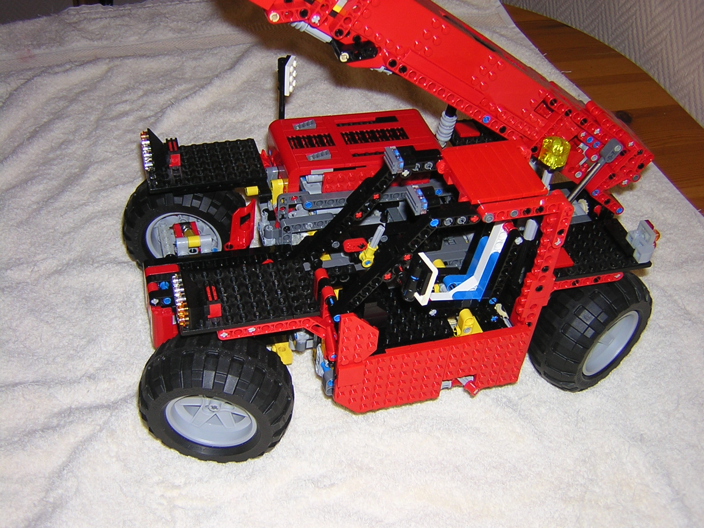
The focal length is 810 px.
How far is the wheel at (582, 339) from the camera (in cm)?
57.9
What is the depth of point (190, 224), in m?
0.592
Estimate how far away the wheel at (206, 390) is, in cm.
51.0
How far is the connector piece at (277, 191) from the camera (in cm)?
57.8
